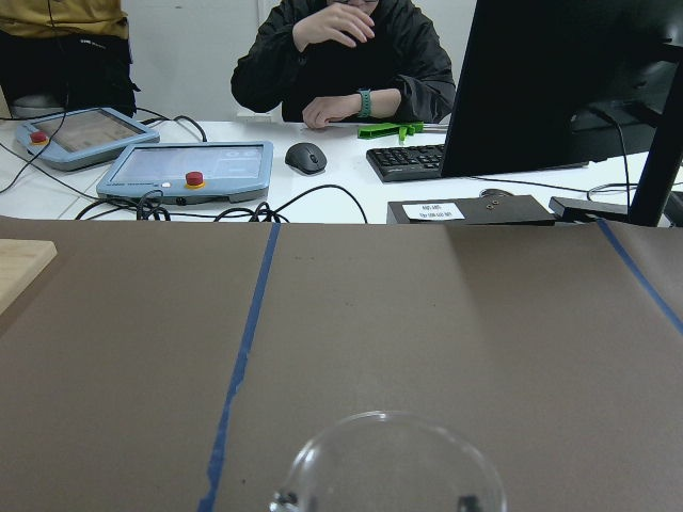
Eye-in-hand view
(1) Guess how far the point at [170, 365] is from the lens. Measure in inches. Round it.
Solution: 16 inches
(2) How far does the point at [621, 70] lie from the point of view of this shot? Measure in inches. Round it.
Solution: 25 inches
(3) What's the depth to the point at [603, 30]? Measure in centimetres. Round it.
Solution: 58 centimetres
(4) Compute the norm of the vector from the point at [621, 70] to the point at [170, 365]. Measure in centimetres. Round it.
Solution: 63 centimetres
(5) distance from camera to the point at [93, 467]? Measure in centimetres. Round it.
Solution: 33 centimetres
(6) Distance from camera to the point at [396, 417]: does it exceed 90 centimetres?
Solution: No
